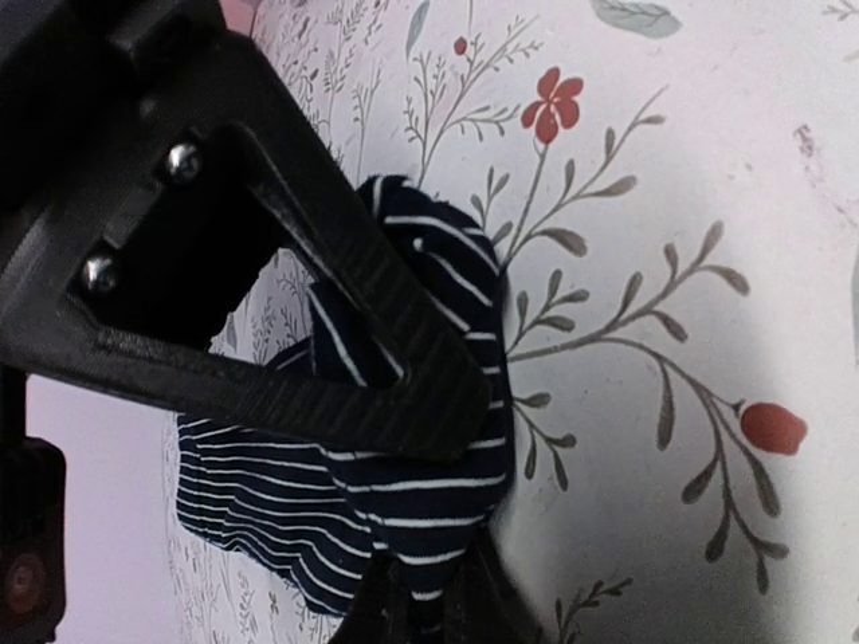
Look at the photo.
the navy cloth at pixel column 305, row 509 forward distance from tips along the gripper's axis	3.6 cm.
the navy cloth horizontal side vs hand	Left.
